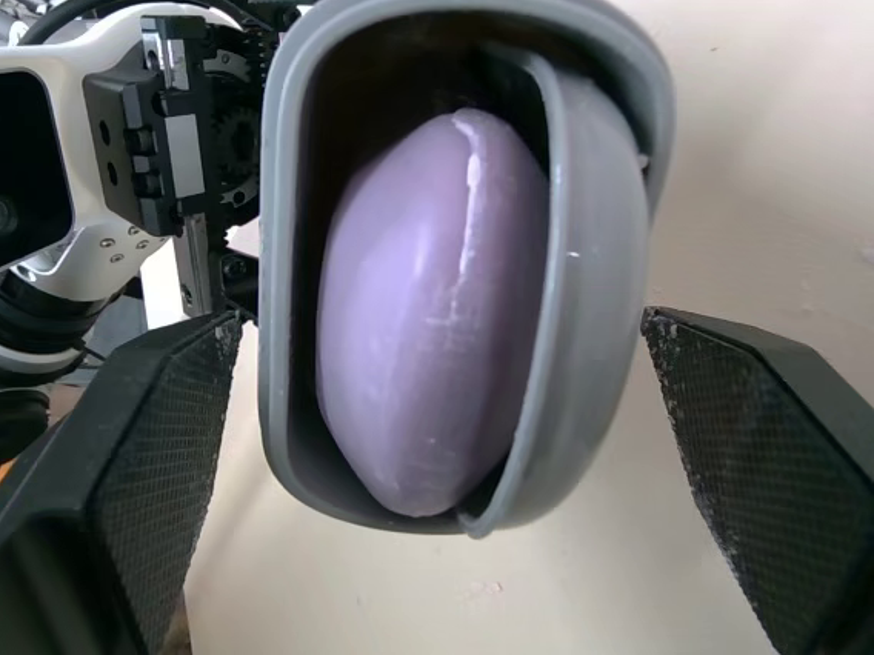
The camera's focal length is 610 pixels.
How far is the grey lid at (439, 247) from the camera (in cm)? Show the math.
Real size ~ 4.3 cm
Endpoints: (263, 220), (644, 280)
Size in the image = sqrt((644 - 263)**2 + (280 - 220)**2) = 386 px
Distance from the camera = focal length * real size / size in the image = 610 * 4.3 / 386 = 6.8 cm
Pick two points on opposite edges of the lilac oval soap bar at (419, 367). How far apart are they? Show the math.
Real size ~ 4.5 cm
Endpoints: (399, 512), (456, 112)
Size in the image = sqrt((456 - 399)**2 + (512 - 112)**2) = 404 px
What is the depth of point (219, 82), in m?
0.139
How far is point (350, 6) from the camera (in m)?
0.063
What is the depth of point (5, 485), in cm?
5.7
